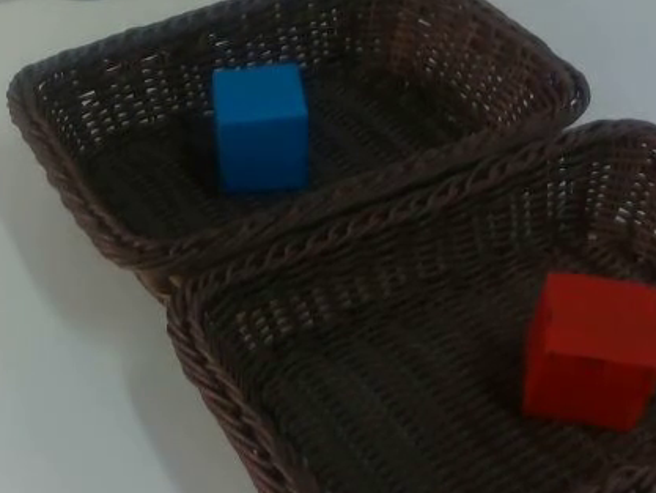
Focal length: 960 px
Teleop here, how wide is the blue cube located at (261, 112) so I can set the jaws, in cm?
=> Somewhere near 5.0 cm.
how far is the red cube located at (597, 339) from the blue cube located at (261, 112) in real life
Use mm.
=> Just about 213 mm.
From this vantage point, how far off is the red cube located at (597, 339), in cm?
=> 42.7 cm from the camera.
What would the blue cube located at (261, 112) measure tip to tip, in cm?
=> It comes to about 7.1 cm.
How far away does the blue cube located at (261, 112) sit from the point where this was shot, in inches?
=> Somewhere near 20.8 in.
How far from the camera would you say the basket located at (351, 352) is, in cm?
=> Roughly 49.1 cm from the viewpoint.
